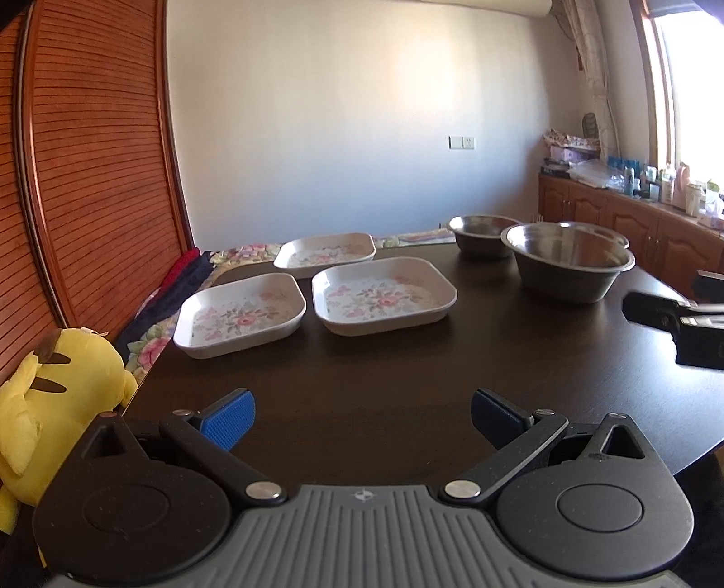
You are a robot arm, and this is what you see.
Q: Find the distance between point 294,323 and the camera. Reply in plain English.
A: Along the camera's viewing axis, point 294,323 is 0.33 m out.
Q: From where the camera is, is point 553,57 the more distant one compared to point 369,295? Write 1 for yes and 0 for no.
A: 1
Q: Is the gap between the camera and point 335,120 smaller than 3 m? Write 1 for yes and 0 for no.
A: 1
